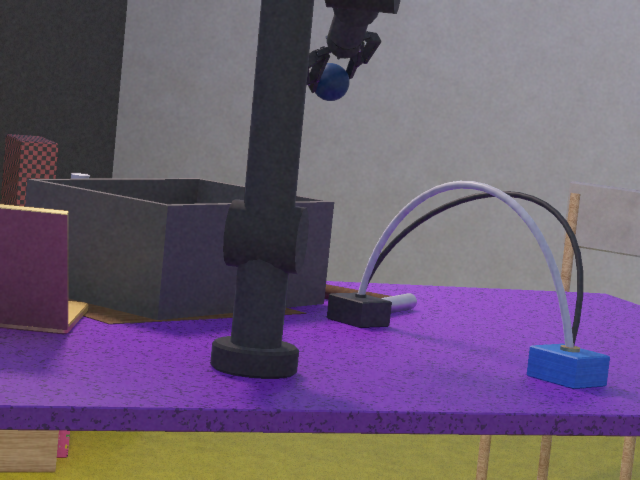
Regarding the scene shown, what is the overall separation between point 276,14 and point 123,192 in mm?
785

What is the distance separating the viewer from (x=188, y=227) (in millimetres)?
2623

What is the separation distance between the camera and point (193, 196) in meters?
3.06

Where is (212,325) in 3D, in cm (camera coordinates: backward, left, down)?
(-261.2, 15.9, 12.6)

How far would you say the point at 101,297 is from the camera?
266.9 cm

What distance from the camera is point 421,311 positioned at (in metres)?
2.95

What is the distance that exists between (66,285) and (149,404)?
0.38m

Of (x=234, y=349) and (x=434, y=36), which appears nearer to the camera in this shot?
(x=234, y=349)

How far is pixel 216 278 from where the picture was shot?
269.0 centimetres

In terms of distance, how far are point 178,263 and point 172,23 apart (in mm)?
4426

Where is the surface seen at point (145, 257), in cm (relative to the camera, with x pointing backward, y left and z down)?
(-261.1, 25.7, 2.6)

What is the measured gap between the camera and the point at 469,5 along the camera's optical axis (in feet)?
20.49

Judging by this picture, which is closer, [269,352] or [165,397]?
[165,397]

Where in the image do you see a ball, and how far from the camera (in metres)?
(333, 83), 2.614 metres

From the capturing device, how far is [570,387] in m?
2.40

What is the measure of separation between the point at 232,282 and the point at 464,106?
3.65m

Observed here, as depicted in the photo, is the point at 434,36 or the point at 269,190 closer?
the point at 269,190

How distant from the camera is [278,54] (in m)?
2.21
